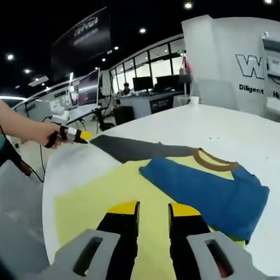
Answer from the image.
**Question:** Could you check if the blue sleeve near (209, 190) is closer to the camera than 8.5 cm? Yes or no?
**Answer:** No.

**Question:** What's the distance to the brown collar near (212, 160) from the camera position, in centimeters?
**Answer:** I'd say 28.5 cm.

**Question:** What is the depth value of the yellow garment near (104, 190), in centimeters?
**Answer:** Approximately 27.1 cm.

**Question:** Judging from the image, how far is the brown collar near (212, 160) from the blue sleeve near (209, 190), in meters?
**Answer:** Best guess: 0.106 m.

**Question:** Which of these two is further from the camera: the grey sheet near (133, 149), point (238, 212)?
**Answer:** The more distant is the grey sheet near (133, 149).

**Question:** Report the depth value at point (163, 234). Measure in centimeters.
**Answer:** I'd say 15.2 cm.

